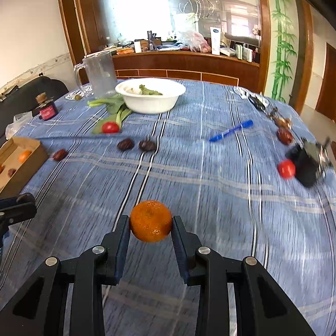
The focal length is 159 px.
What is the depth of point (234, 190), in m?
0.181
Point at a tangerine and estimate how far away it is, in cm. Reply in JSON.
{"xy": [150, 220], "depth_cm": 11.0}
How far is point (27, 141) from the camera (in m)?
0.276
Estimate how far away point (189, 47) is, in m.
0.663
